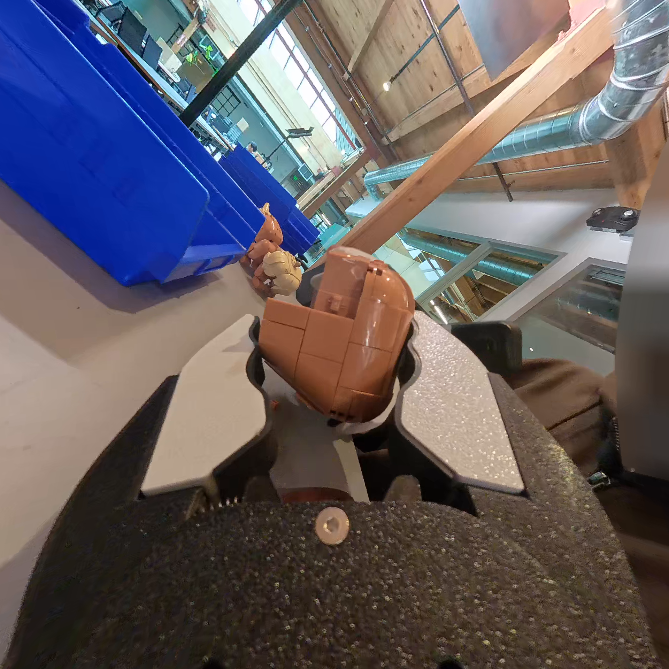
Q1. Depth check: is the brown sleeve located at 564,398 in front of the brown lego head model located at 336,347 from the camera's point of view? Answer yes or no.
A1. no

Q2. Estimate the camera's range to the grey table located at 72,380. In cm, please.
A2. 14

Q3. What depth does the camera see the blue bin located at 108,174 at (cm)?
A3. 19

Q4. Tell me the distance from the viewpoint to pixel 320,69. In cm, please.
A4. 464

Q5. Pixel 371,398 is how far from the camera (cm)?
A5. 10

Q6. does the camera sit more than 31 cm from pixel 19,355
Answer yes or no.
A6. no

